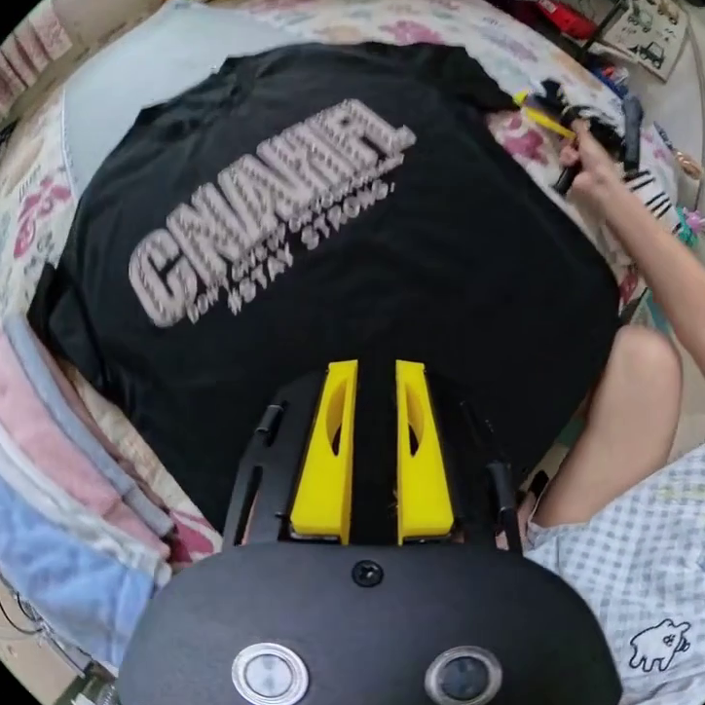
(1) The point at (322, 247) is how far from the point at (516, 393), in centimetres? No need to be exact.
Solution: 26 cm
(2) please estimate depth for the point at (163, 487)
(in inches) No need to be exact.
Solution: 10 in
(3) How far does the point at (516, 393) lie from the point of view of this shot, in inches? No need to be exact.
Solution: 11 in
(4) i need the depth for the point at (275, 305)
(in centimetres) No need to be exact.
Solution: 26 cm
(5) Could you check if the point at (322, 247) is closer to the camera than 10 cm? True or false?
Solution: false
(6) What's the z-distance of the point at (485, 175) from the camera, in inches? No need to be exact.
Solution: 11 in
